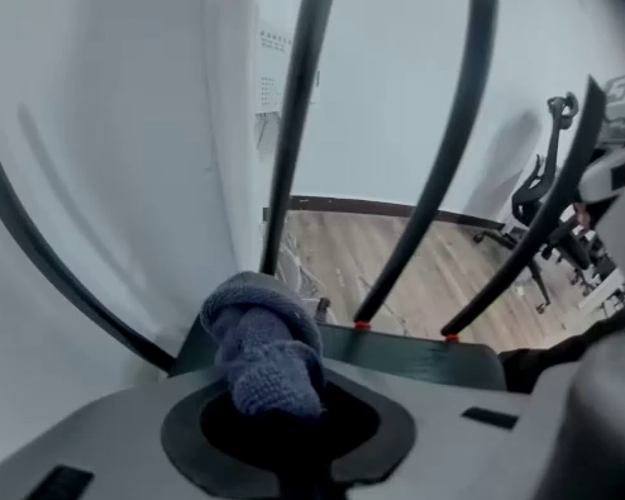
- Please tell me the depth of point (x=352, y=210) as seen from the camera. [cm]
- roughly 108.7 centimeters
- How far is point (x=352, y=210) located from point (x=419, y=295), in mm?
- roughly 572 millimeters
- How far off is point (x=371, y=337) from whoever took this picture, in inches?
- roughly 5.0 inches
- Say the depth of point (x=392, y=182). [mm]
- roughly 1029 millimeters
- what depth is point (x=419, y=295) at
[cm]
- roughly 76.2 centimeters
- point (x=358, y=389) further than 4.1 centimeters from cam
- yes
